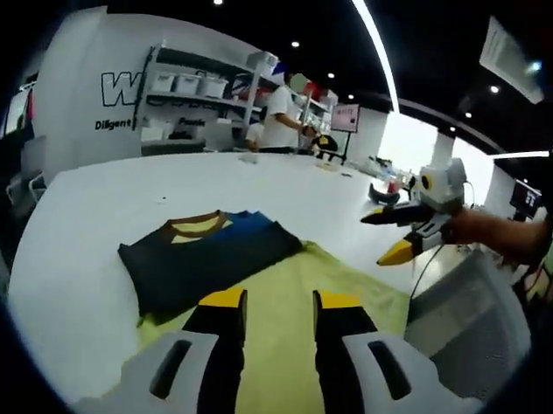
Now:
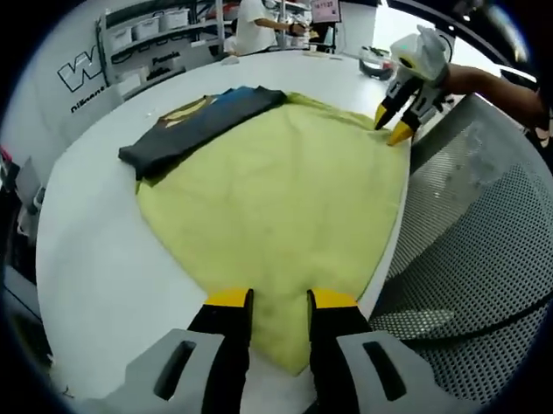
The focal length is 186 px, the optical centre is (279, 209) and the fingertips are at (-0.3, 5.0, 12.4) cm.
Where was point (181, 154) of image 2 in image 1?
[186, 301]
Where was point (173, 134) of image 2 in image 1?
[178, 261]
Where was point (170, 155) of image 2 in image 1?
[174, 298]
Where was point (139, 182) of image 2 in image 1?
[142, 318]
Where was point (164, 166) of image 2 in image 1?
[169, 308]
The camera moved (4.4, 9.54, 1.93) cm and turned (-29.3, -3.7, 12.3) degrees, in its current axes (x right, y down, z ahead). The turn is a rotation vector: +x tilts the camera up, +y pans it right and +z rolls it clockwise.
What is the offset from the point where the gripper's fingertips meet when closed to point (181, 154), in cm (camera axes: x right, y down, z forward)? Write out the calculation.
In image 1: (186, 301)
Lens distortion: too large to triangulate
Depth: about 20.7 cm
Right of the camera: about -12.6 cm
Down from the camera: about -7.1 cm
From the fingertips = (right, down, depth) - fingertips = (-12.6, -7.1, 20.7) - (-0.3, 5.0, 12.4) = (-12.3, -12.1, 8.3) cm
Is that point where the fingertips would close? no
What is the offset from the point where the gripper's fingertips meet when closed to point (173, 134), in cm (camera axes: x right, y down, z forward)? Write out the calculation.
In image 1: (178, 261)
Lens distortion: too large to triangulate
Depth: about 24.7 cm
Right of the camera: about -17.2 cm
Down from the camera: about -12.1 cm
From the fingertips = (right, down, depth) - fingertips = (-17.2, -12.1, 24.7) - (-0.3, 5.0, 12.4) = (-16.9, -17.1, 12.3) cm
Is that point where the fingertips would close? no
